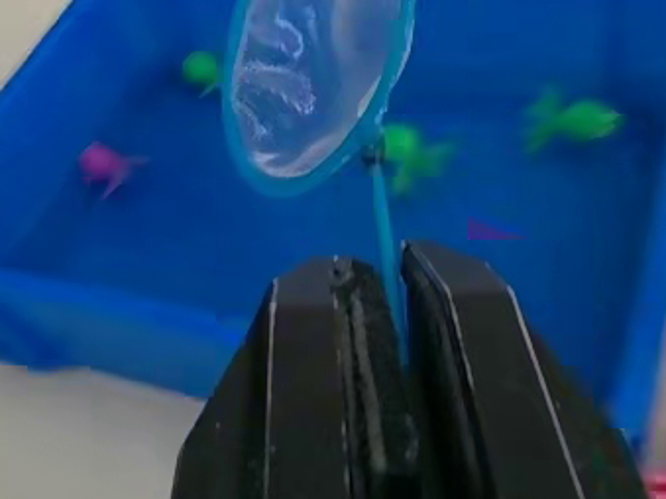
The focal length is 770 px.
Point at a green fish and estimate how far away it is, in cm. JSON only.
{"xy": [584, 122], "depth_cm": 29.9}
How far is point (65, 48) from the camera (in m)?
0.372
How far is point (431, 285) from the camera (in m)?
0.078
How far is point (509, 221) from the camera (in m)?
0.293
